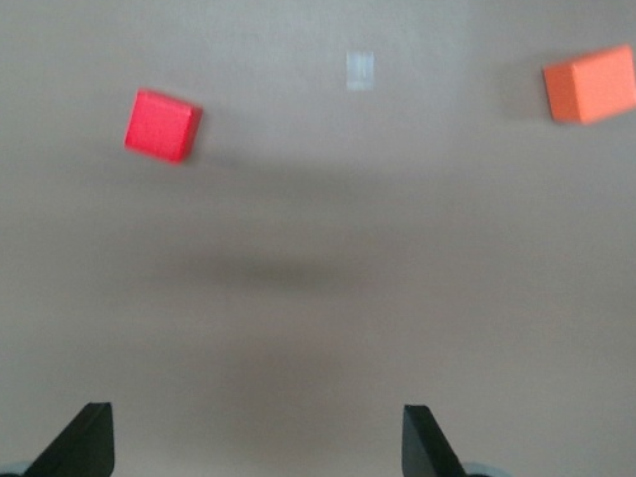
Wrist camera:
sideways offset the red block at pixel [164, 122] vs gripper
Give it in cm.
Left 9.5cm.
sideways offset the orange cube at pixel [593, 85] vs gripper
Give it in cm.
Right 26.0cm.
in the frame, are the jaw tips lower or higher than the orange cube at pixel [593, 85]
Lower.
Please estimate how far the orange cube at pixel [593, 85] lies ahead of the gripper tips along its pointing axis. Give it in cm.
Approximately 25.4cm.
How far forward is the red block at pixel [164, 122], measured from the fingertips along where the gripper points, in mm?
Approximately 256mm.
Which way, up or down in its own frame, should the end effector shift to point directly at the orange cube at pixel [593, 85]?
Up.
